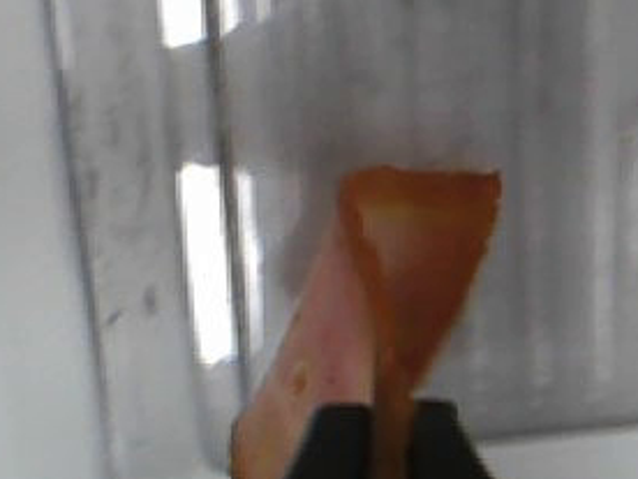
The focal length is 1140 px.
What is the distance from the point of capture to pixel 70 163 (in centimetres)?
19.9

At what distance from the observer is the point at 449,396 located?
214 millimetres

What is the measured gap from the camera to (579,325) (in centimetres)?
20.9

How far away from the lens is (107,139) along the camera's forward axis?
197 mm

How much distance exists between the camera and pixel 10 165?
199 mm

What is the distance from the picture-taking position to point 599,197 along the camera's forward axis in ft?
0.66

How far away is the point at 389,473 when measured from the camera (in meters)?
0.10

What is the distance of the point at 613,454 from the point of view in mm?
219

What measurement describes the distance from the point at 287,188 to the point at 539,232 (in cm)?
4.6

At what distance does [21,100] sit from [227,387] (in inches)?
2.49

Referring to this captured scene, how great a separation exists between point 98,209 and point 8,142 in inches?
0.74

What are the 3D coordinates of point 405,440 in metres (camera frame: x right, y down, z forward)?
(0.008, 0.019, 0.107)

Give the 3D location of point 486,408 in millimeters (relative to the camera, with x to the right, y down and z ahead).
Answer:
(32, 32, 215)

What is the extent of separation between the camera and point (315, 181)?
20.0 cm

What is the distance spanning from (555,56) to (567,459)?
0.08 m

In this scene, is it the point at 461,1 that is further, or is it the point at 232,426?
the point at 232,426

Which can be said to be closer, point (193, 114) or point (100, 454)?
point (193, 114)

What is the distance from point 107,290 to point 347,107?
54mm

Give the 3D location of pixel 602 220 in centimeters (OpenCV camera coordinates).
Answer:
(5.1, -0.3, 20.2)

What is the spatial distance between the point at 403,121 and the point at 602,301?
0.166 feet
